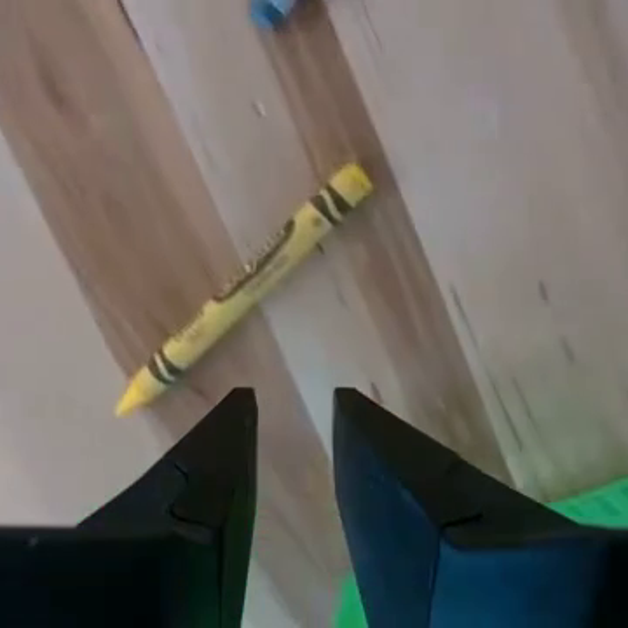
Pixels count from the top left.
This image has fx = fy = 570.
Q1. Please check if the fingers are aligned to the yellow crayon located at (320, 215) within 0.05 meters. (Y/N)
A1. Y

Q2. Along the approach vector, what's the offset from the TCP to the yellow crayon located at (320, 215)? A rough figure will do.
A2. ~5 centimeters

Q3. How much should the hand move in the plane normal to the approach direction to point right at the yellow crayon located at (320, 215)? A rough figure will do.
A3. right: 1 centimeter / up: 3 centimeters

